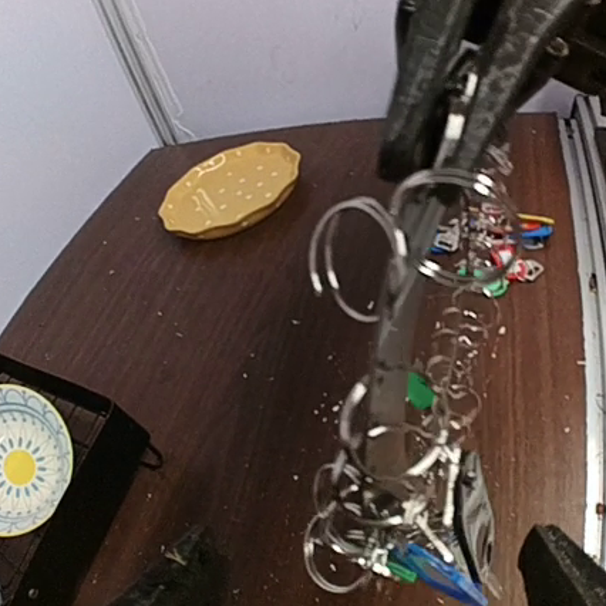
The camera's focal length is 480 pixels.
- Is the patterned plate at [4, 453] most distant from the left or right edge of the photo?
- right
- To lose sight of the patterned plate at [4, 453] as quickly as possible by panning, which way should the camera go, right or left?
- right
